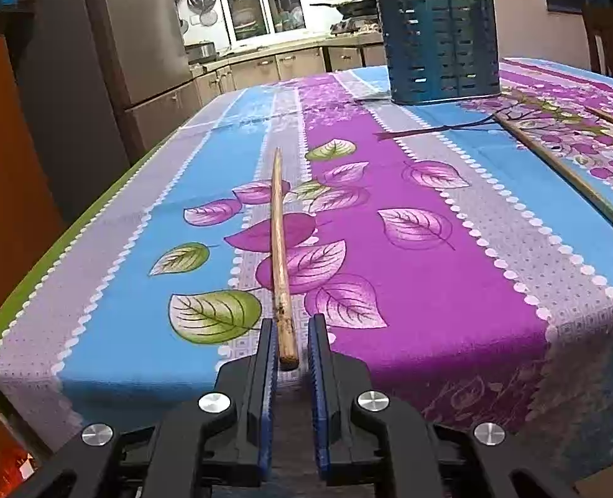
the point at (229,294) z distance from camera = 7 inches
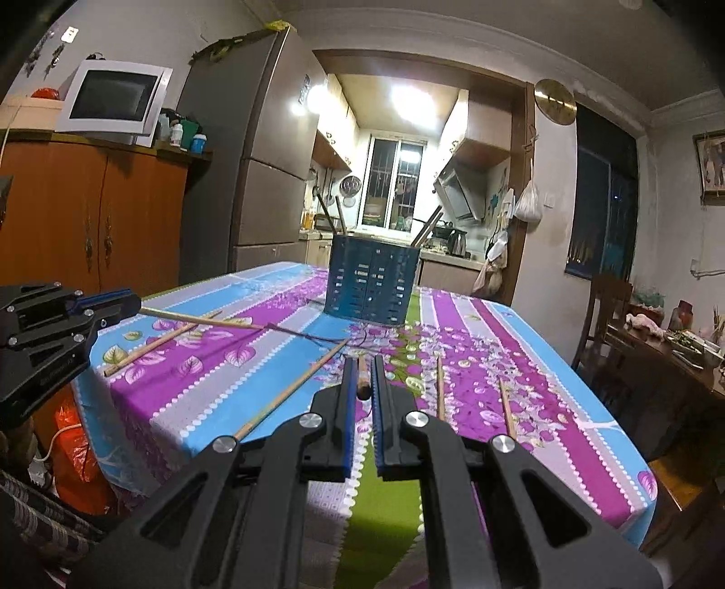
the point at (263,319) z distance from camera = 17 inches
